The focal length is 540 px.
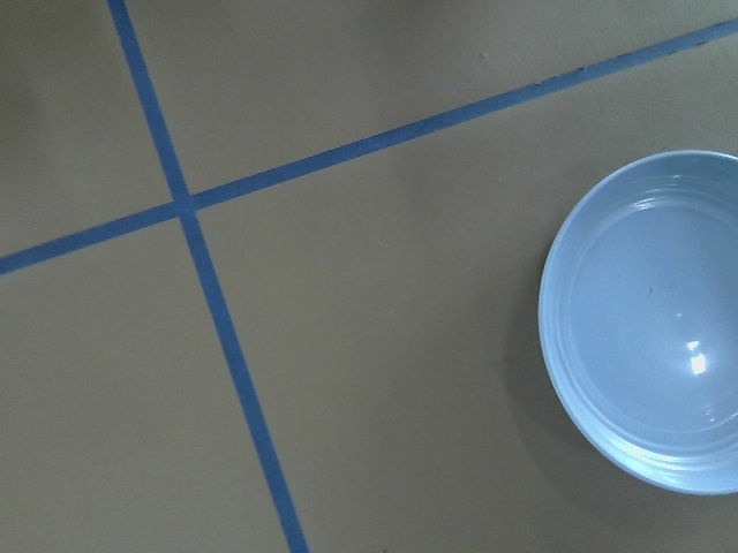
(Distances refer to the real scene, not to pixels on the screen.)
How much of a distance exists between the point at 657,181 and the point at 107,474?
1.201ft

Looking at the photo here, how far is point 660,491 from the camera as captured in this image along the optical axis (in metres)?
0.327

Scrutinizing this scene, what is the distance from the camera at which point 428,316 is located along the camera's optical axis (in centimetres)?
32.2

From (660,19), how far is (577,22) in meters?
0.058

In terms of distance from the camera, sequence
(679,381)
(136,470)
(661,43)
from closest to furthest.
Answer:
(136,470) → (679,381) → (661,43)

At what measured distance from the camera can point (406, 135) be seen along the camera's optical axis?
1.088 feet

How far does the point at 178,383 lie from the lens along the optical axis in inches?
12.03

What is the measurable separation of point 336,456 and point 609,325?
0.183 meters

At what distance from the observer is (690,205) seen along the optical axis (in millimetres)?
337

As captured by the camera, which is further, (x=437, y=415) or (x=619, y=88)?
(x=619, y=88)

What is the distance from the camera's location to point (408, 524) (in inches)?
12.21

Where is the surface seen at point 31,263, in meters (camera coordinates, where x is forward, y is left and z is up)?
(0.304, 0.192, 0.009)

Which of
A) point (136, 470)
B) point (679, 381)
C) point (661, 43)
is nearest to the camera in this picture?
point (136, 470)

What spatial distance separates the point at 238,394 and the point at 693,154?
30.5 cm

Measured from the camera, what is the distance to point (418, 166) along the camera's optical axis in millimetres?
330

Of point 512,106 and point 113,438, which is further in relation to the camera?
point 512,106

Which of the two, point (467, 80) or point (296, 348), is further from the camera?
point (467, 80)

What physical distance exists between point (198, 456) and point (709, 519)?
1.015 ft

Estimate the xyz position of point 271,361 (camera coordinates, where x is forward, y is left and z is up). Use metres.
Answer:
(0.312, 0.057, -0.047)

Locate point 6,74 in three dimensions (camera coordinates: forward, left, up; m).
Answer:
(0.313, 0.213, 0.121)

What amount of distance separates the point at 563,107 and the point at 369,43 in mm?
130

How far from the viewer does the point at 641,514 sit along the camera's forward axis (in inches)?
12.72

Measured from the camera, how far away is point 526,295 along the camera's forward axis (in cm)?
33.0
